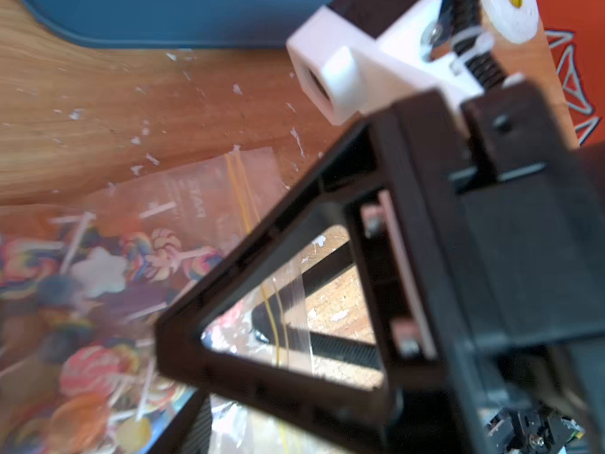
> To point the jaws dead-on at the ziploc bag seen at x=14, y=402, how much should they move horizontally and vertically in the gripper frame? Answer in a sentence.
In gripper coordinates, pointing the fingers straight at the ziploc bag seen at x=14, y=402 calls for a shift of 4.7 inches left and 1.3 inches down.
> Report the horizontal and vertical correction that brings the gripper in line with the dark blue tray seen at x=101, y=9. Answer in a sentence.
To line the gripper up with the dark blue tray, it should move 4.5 inches left and 4.7 inches up.
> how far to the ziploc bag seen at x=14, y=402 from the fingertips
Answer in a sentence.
The straight-line distance between the gripper tips and the ziploc bag is 5.0 inches.
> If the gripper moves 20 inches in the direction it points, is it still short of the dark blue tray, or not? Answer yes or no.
no
